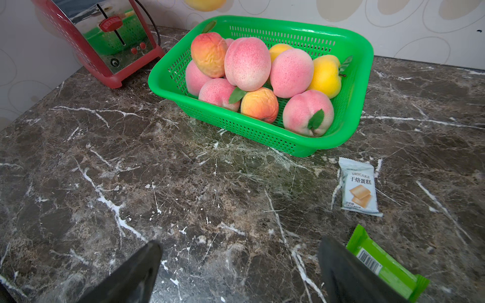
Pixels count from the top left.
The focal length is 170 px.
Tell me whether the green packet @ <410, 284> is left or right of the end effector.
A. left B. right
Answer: B. right
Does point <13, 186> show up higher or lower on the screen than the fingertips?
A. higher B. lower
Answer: A. higher
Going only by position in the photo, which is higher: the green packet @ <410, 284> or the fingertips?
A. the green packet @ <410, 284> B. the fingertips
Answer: B. the fingertips
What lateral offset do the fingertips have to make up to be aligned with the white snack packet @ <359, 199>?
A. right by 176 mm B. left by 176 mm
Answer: A. right by 176 mm
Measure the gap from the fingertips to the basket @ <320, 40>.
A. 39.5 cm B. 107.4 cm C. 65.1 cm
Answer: A. 39.5 cm
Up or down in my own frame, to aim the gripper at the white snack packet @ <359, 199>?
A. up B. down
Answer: B. down
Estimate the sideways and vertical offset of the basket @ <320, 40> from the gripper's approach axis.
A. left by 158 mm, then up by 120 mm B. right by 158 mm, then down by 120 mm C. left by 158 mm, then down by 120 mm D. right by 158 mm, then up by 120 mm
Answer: D. right by 158 mm, then up by 120 mm
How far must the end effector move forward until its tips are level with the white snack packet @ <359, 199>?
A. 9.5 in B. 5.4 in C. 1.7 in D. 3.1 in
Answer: B. 5.4 in
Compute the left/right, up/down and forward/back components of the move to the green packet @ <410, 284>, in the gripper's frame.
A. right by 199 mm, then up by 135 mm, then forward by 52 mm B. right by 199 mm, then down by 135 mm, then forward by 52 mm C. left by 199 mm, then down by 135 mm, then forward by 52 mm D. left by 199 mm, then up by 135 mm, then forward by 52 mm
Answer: B. right by 199 mm, then down by 135 mm, then forward by 52 mm
